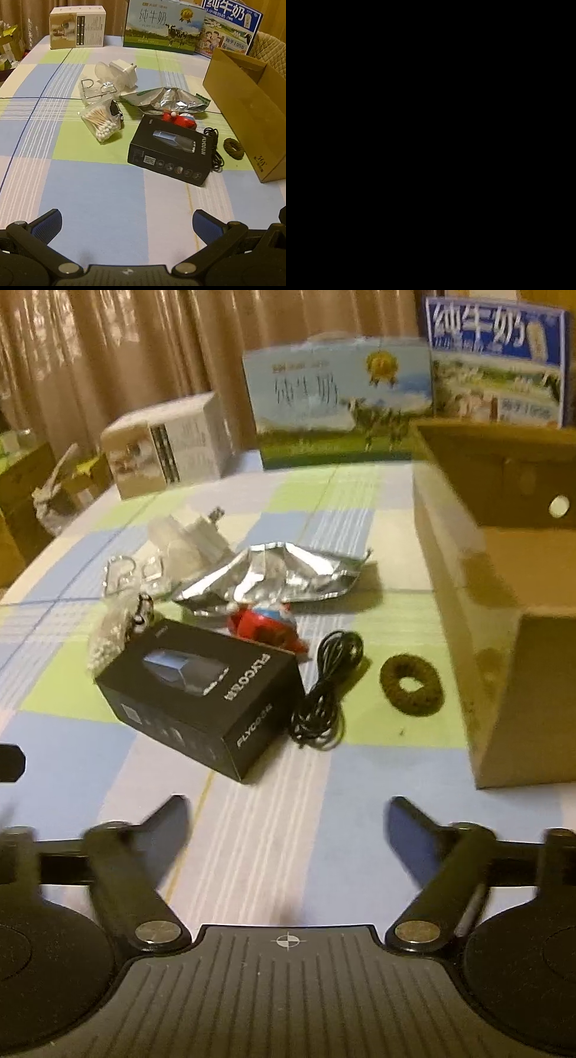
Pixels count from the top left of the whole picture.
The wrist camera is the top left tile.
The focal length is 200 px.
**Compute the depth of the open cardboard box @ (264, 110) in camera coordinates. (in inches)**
Estimated at 11.8 in.

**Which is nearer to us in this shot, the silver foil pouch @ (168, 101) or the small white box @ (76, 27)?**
The silver foil pouch sits closer.

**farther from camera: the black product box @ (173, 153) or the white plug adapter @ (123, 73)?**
I'd go with the white plug adapter.

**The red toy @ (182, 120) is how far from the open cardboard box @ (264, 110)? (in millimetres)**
Best guess: 162 mm.

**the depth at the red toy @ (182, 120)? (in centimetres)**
The depth is 34.6 cm.

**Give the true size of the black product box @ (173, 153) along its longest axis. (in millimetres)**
Best guess, 123 mm.

